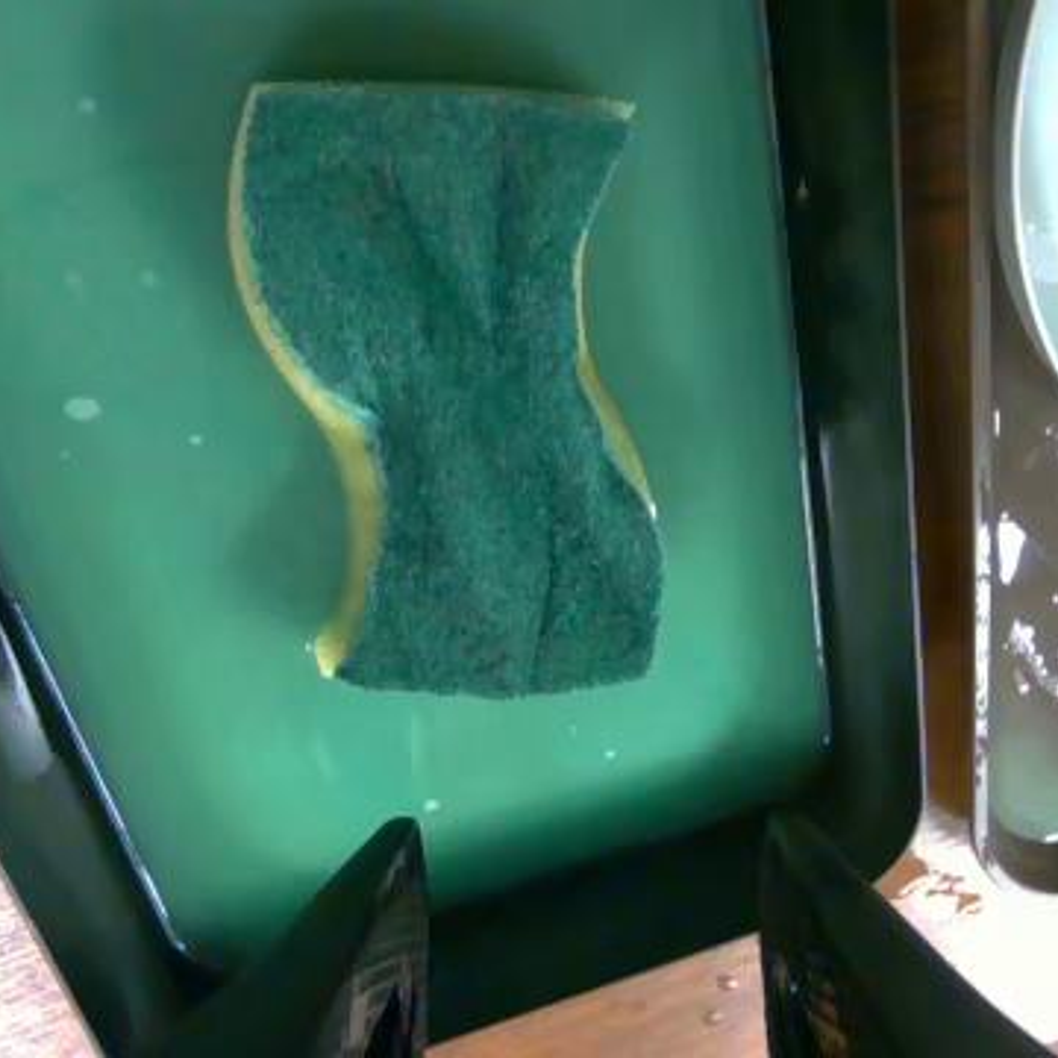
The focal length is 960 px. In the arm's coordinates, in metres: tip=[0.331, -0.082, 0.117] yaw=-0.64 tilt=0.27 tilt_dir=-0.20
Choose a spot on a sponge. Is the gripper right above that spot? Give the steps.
Sponge: pixel (454, 383)
Going straight down, the gripper lands at: (473, 535)
Gap right in the image ≈ -0.003 m
Gap up in the image ≈ 0.029 m
Image right, in the arm's axes = (cos(yaw), sin(yaw)) = (cos(-0.64), sin(-0.64)) = (0.802, -0.597)
Image up, in the arm's axes = (-sin(yaw), cos(yaw)) = (0.597, 0.802)
Move = gap right * image right + gap up * image up = -0.003 * (0.802, -0.597) + 0.029 * (0.597, 0.802) = (0.015, 0.025) m
Target = tip + move = (0.331, -0.082) + (0.015, 0.025) = (0.346, -0.057) m
Length of the move = sqrt(0.015^2 + 0.025^2) = 0.029 m
Lined up (within 0.02 m)? 0.029 >= 0.02, so no
